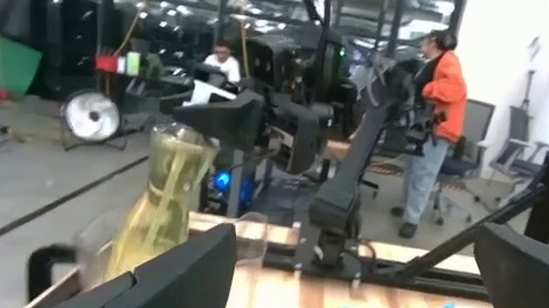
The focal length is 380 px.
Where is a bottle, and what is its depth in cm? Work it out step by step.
Position in the image: (183, 154)
Opposite edges: (138, 200), (188, 218)
Apparent size = √((188 - 138)² + (218 - 200)²) = 53 px
Actual size ≈ 5.0 cm
Distance from the camera = focal length × actual size / apparent size = 380 × 5.0 / 53 = 35.8 cm
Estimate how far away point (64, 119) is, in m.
3.401
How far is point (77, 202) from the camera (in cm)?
261.9
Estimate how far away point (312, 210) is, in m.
0.698
